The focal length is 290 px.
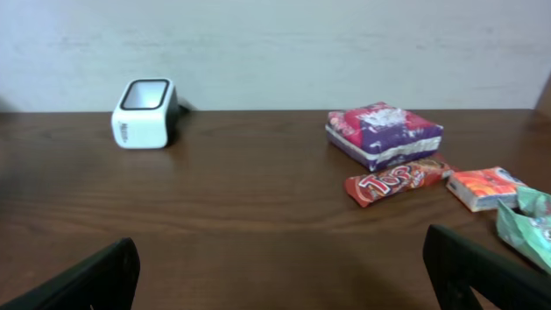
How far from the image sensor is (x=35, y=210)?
1.161 feet

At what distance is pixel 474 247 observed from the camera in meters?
0.08

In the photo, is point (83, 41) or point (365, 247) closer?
point (365, 247)

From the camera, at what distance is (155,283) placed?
0.27 metres

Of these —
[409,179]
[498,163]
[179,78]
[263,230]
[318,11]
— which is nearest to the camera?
[263,230]

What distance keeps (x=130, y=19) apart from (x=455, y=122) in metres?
0.66

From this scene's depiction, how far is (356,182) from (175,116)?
13.85 inches

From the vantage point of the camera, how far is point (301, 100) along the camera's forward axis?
0.61 m

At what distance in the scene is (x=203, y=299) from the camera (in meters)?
0.26

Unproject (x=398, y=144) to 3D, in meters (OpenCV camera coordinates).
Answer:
(0.173, -0.015, 0.400)

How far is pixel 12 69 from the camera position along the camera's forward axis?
575mm

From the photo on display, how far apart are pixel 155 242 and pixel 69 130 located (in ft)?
1.25

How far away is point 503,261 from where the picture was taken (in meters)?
0.07

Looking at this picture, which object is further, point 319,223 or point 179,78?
point 179,78

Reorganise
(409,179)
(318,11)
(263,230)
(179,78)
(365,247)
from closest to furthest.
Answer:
(365,247) < (263,230) < (409,179) < (318,11) < (179,78)

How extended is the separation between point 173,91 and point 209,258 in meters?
0.33

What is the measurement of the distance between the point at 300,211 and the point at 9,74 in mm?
670

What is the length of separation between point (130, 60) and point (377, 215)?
1.763 feet

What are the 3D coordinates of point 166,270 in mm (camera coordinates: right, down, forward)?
(-108, 114, 280)

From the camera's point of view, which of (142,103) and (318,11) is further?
(318,11)

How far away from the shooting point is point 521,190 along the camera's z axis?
0.33 m

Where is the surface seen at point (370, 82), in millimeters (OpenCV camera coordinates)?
(196, -149, 586)

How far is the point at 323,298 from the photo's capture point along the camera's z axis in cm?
25.6
